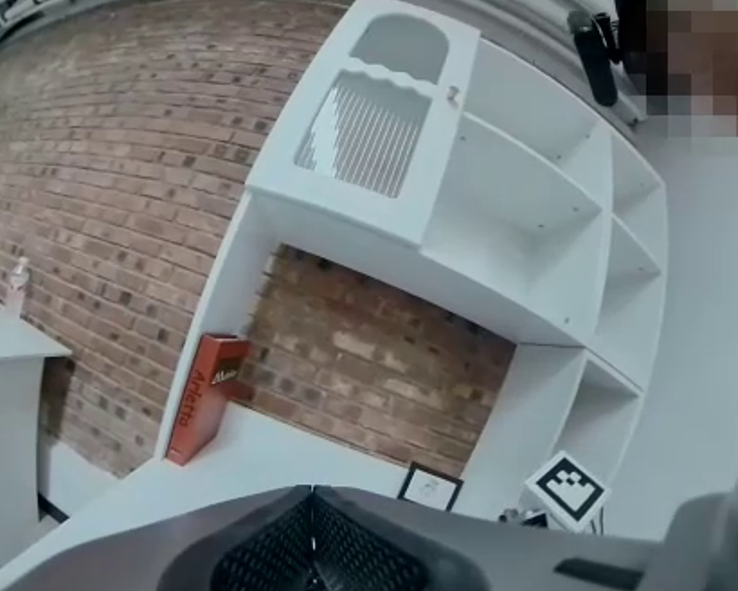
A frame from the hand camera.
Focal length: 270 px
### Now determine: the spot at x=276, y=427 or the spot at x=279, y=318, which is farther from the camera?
The spot at x=279, y=318.

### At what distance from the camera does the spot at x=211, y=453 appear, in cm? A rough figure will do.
About 44 cm.

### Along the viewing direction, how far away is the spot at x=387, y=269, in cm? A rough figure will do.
About 60 cm.

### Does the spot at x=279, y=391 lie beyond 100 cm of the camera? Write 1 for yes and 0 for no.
0

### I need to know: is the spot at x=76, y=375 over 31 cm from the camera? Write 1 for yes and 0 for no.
1

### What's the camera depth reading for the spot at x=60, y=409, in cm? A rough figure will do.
About 50 cm.

